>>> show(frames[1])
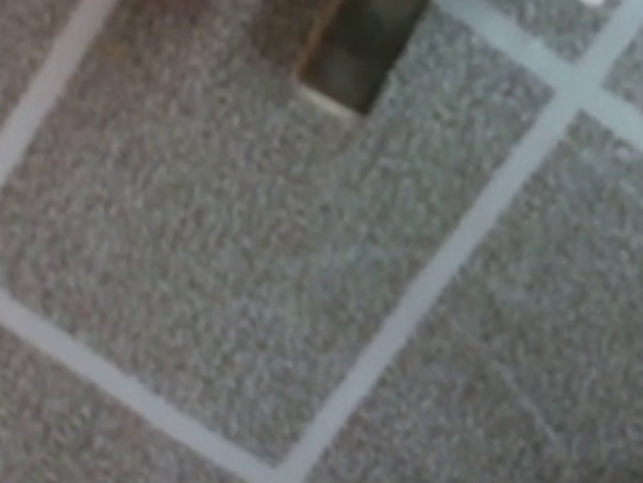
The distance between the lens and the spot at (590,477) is 0.132 meters.
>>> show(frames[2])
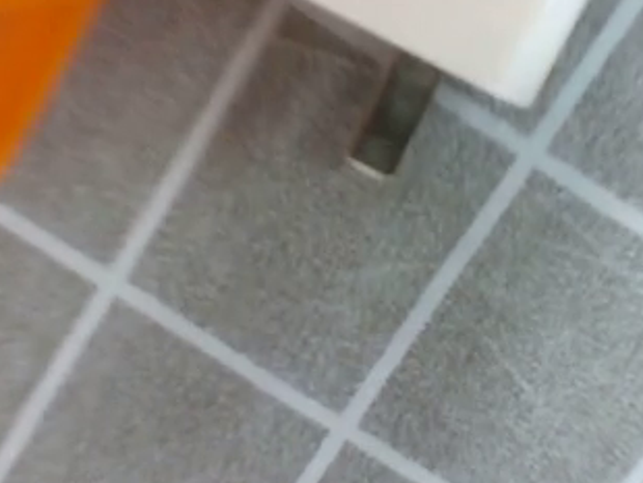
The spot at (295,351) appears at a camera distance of 0.200 meters.
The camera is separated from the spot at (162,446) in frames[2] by 0.208 meters.
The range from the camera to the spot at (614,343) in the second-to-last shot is 0.128 meters.
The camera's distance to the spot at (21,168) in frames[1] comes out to 0.132 meters.
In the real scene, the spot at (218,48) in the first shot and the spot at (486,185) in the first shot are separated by 0.030 meters, point to point.
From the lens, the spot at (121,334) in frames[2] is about 0.204 meters away.
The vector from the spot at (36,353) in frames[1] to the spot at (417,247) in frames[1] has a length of 0.043 meters.
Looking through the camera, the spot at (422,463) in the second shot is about 0.201 meters away.
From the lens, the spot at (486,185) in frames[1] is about 0.126 meters away.
